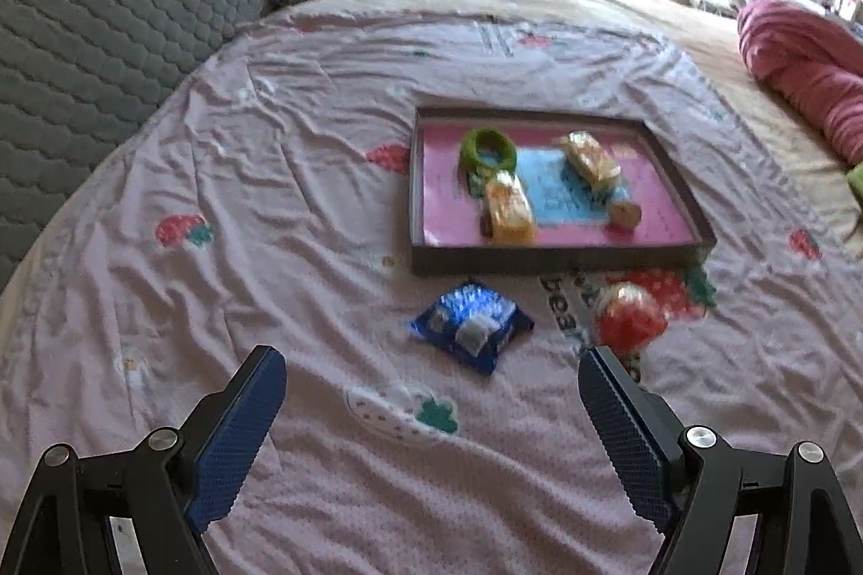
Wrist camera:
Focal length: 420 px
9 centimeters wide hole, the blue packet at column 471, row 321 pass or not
Yes.
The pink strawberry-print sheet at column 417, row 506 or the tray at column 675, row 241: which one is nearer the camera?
The pink strawberry-print sheet.
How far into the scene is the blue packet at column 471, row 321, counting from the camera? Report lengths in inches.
Approximately 11.9 inches.
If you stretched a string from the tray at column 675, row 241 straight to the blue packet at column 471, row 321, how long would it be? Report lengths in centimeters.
Approximately 24.8 centimeters.
